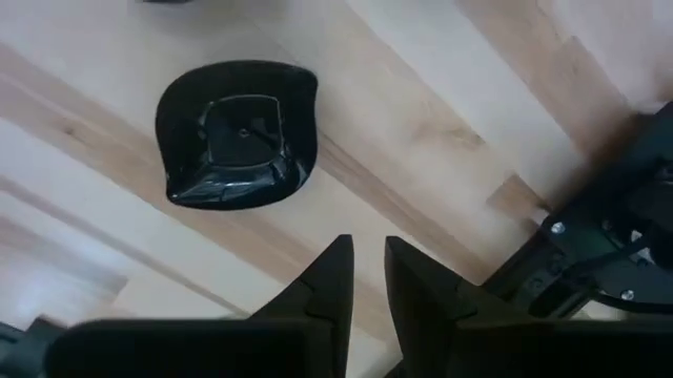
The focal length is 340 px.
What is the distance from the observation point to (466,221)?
0.873 feet

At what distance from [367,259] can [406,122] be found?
109 mm

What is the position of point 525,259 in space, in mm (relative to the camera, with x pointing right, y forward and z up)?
(148, 270, -54)

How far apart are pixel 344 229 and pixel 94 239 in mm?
176

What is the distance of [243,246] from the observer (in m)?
0.253

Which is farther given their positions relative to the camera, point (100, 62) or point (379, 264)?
point (379, 264)

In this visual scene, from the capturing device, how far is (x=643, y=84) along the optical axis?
23.9cm

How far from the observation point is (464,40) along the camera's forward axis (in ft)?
0.702

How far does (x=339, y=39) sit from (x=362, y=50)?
0.051 ft

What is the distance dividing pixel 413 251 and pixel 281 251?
0.178 meters

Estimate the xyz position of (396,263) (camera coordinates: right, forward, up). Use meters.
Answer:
(0.016, 0.090, -0.019)

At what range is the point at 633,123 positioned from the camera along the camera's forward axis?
250mm

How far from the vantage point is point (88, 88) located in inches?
7.92

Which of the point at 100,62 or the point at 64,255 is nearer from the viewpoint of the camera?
the point at 100,62

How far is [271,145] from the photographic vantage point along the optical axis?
0.206 metres

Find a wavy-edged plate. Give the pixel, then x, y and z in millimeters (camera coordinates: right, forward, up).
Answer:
(238, 134), at (-57, 198, 32)

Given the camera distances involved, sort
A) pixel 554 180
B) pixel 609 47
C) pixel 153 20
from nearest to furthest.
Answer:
pixel 153 20 < pixel 609 47 < pixel 554 180

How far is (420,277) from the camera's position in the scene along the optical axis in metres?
0.076
